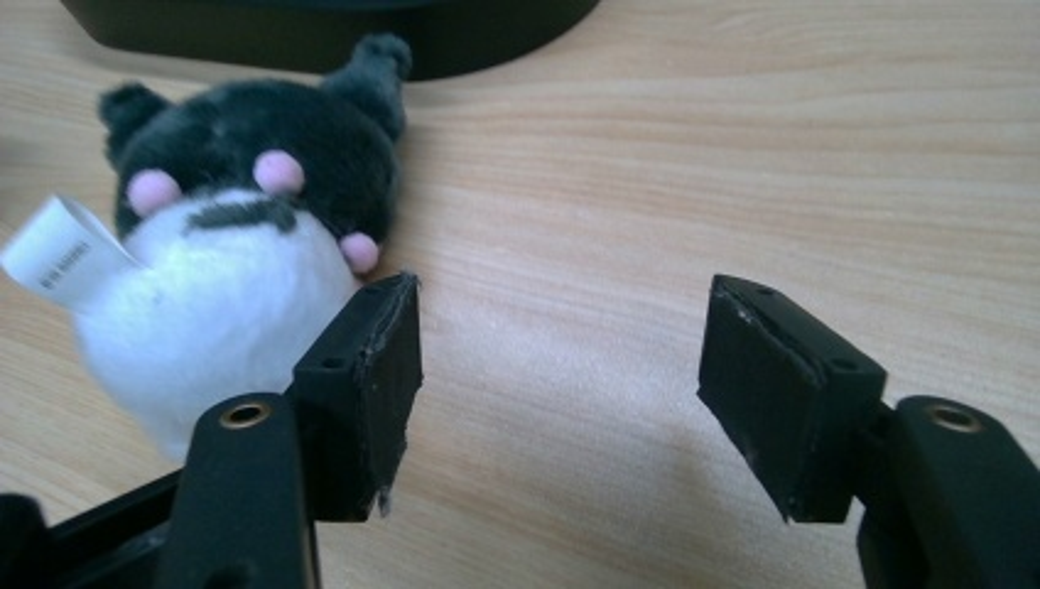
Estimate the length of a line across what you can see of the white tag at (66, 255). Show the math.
Physical span ≈ 1.7 cm
Endpoints: (31, 291), (100, 222)
Apparent span = √((100 − 31)² + (291 − 222)²) = 98 px
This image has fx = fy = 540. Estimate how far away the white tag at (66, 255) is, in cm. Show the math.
Depth = focal length × physical span / apparent span = 540 × 1.7 / 98 = 9.4 cm
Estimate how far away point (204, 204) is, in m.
0.105
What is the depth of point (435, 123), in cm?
19.3
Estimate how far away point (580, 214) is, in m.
0.159
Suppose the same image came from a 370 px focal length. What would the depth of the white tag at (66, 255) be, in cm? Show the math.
Depth = focal length × physical span / apparent span = 370 × 1.7 / 98 = 6.4 cm
